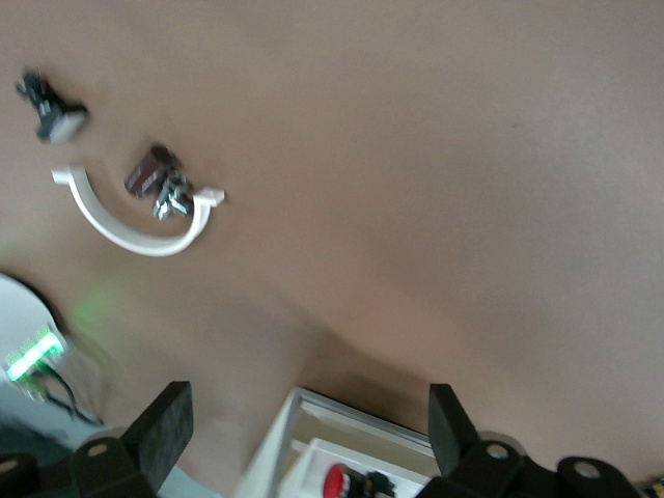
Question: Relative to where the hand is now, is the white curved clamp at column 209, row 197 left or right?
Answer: Left

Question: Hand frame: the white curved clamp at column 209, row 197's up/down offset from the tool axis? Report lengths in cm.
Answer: 9.9 centimetres up

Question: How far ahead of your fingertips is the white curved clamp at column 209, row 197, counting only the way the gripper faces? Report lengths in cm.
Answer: 28.3 centimetres

